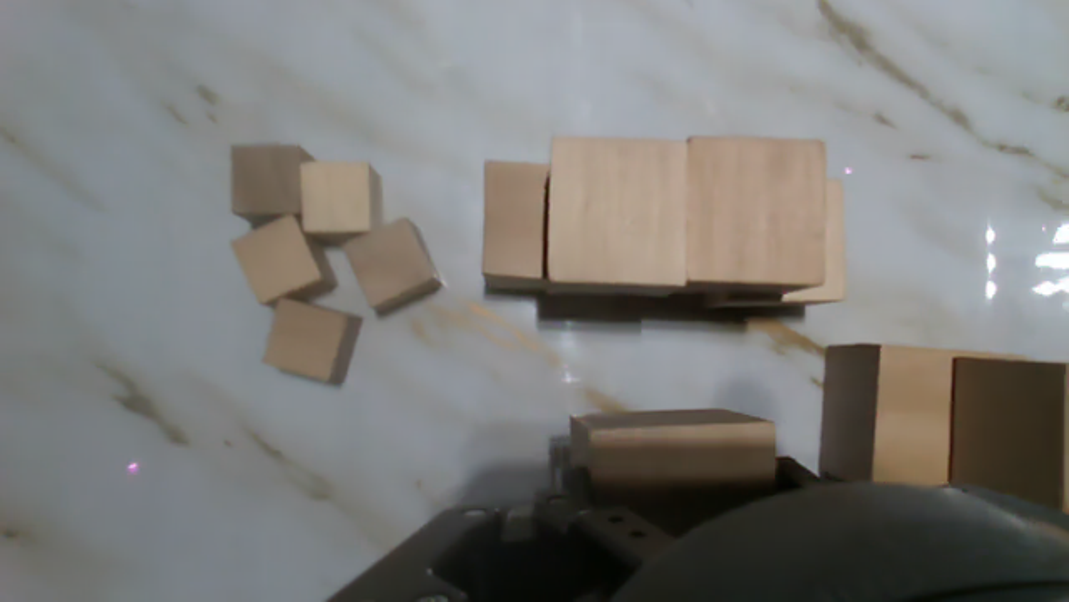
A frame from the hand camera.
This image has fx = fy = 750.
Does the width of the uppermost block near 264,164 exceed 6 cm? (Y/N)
N
